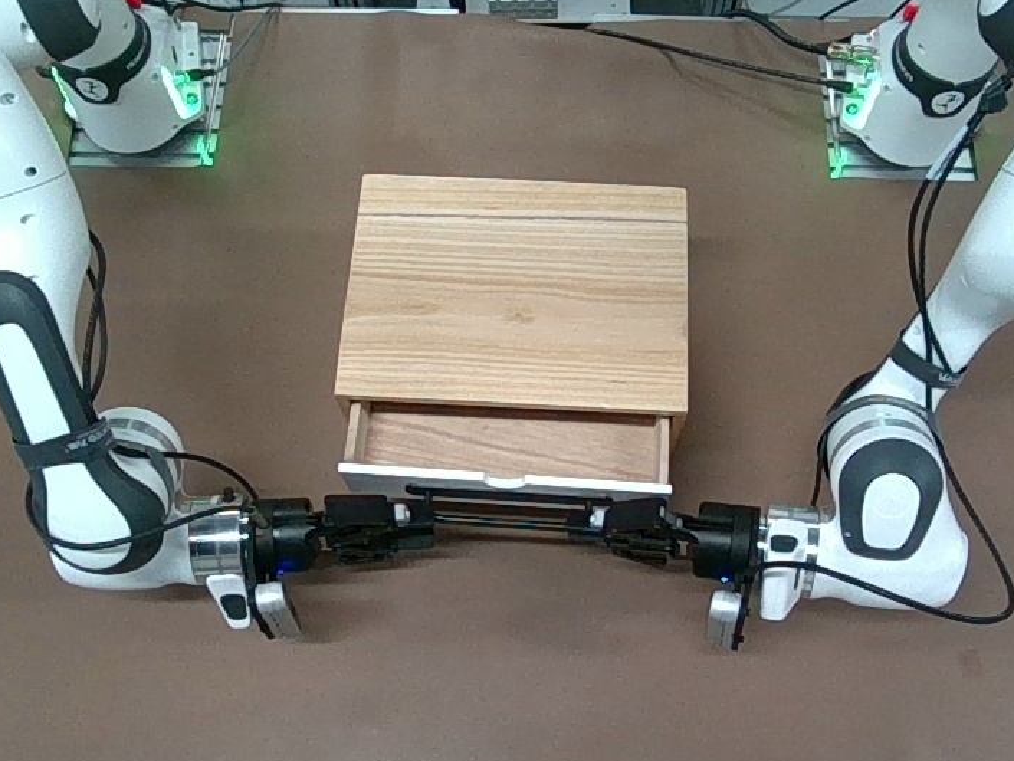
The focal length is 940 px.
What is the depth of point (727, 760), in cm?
101.5
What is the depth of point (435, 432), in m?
1.00
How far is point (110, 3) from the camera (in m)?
1.09
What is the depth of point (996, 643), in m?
1.06
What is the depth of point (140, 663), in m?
1.05
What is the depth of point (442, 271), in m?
0.96
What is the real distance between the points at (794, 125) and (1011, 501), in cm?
57.7
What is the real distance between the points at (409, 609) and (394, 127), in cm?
65.8
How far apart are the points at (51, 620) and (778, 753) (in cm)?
82.6
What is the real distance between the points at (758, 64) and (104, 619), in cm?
112.5
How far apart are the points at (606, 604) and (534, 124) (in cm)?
66.2
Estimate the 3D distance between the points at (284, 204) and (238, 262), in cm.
10.2
